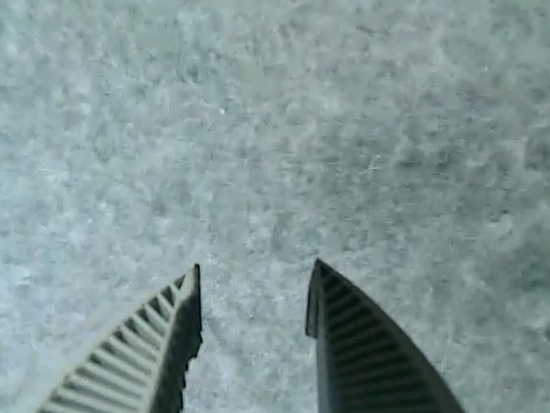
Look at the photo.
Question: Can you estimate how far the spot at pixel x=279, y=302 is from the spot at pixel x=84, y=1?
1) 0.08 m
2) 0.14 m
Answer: 2)

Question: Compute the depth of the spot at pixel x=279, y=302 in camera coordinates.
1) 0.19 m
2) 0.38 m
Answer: 1)

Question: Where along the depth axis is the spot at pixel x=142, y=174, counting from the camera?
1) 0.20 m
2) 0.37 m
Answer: 1)

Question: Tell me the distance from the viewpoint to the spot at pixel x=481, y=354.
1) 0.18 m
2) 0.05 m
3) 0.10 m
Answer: 1)

